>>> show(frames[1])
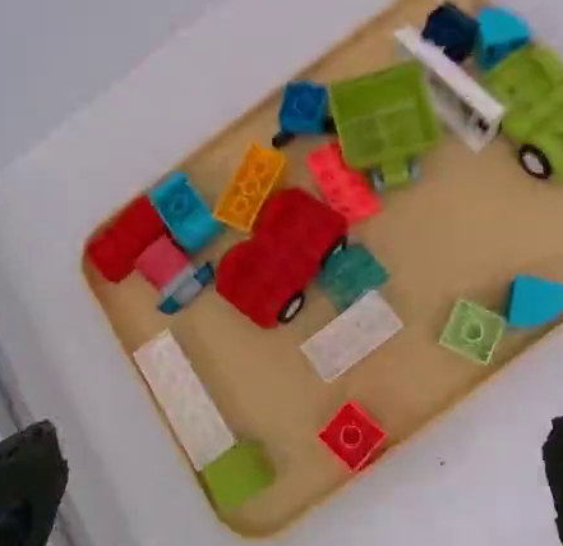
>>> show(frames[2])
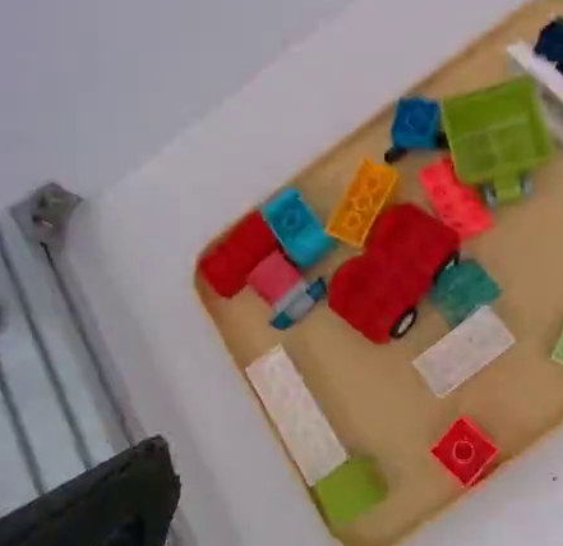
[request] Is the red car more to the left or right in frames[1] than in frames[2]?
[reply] left
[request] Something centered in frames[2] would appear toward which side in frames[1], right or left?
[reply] left
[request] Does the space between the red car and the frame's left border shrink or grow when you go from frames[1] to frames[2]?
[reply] grow
